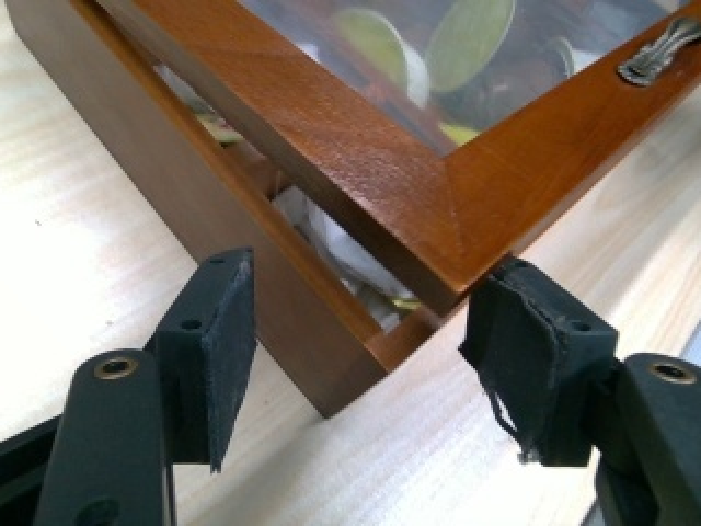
1. Let me check the distance from the point at 417,481 to the point at 467,417. Report lengths in cm. Use a full sentence.
The point at 467,417 lies at a distance from the point at 417,481 of about 3 cm.
2. The point at 550,147 from the point at 14,183, distance in cm? Use a full sentence.
The distance separating the point at 550,147 and the point at 14,183 is roughly 16 cm.
3. As seen in the photo, which lies farther from the camera: the point at 550,147 or the point at 417,481? Use a full sentence.
Given the point at 550,147 and the point at 417,481, the farther one from the lens is the point at 417,481.
